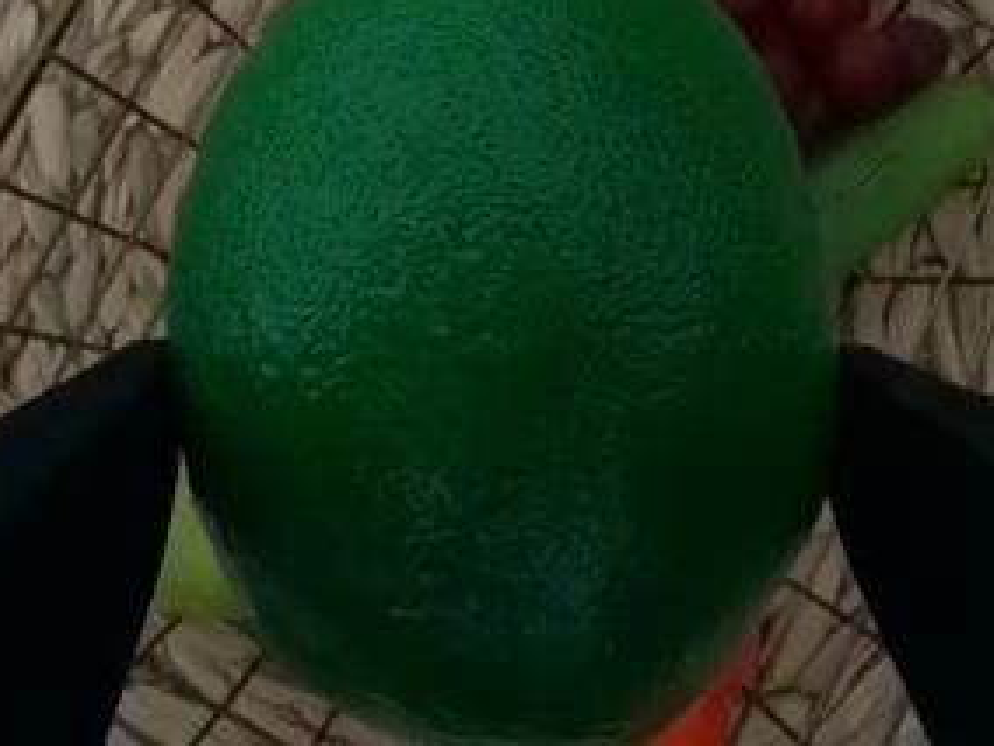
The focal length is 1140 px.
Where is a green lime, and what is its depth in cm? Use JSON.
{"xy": [495, 376], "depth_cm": 8.6}
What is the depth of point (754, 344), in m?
0.09
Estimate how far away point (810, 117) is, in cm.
29.8
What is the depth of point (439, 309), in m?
0.09
